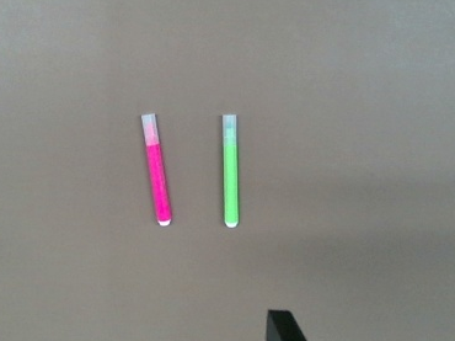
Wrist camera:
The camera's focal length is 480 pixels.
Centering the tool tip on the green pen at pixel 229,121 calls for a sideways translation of 9.0 centimeters right.
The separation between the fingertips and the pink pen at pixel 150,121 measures 39.5 centimeters.
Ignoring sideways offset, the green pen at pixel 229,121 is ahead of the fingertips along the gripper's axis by 38.7 centimeters.
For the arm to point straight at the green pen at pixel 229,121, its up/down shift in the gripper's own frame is 4.6 centimeters up.
